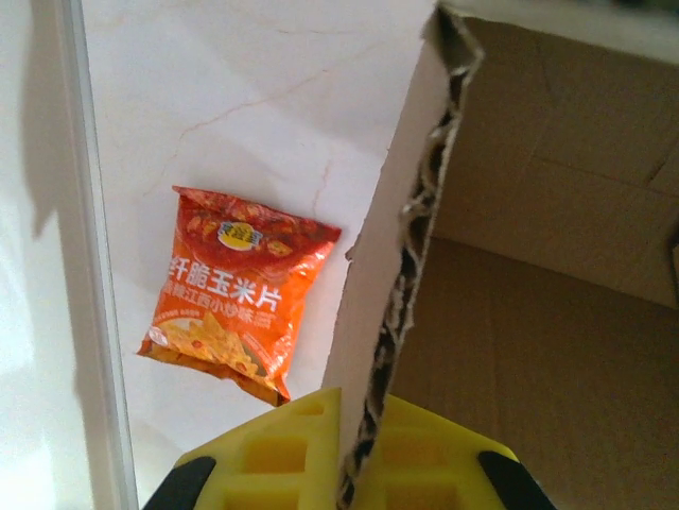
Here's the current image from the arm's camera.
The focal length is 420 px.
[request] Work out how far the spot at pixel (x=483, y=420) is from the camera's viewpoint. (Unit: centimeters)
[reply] around 15.8 cm
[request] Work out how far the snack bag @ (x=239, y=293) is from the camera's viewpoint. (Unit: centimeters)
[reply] around 28.8 cm
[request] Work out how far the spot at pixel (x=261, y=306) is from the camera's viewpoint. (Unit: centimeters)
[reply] around 29.0 cm
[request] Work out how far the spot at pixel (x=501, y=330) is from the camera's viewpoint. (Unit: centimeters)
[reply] around 19.9 cm
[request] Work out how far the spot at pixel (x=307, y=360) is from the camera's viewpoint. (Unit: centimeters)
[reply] around 33.1 cm
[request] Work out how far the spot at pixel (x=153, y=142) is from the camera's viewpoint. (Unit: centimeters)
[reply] around 34.2 cm
